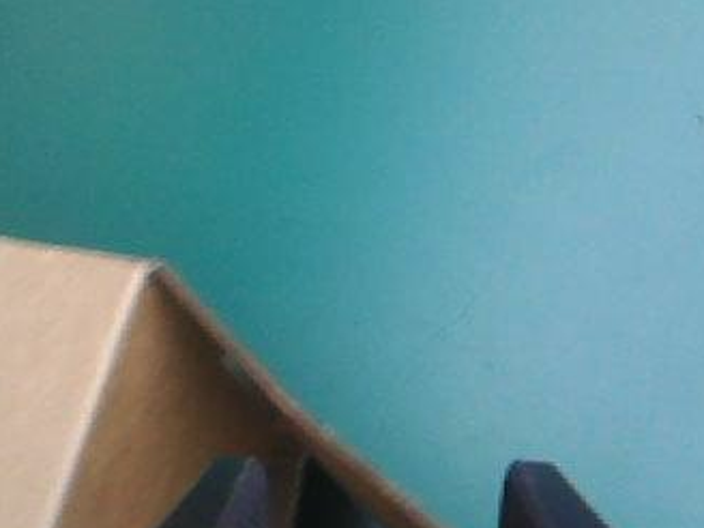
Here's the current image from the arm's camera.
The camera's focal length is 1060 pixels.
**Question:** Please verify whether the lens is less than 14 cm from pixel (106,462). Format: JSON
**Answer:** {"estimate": false}

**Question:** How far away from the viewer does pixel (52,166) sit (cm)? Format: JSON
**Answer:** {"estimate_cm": 43.1}

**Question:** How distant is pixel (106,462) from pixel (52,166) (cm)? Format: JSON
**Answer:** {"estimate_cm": 23.9}

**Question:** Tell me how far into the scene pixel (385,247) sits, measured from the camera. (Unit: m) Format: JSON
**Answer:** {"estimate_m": 0.399}

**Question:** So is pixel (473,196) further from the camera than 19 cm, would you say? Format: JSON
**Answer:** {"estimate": true}

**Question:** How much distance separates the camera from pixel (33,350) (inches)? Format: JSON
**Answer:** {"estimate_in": 8.3}

